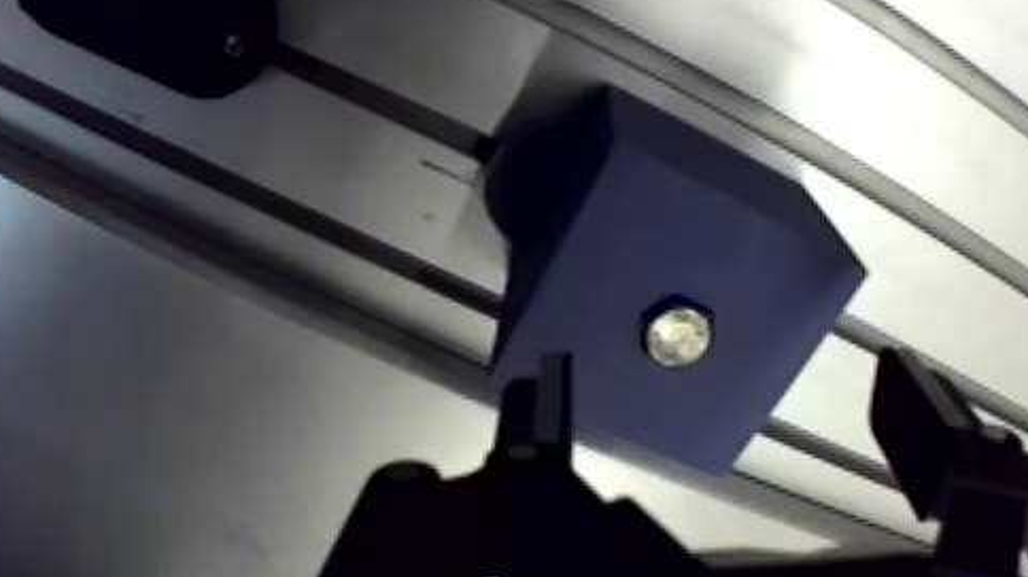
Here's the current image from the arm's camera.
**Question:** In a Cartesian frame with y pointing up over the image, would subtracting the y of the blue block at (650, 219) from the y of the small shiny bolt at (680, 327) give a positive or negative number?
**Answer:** negative

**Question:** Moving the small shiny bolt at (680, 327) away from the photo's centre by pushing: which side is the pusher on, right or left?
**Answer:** left

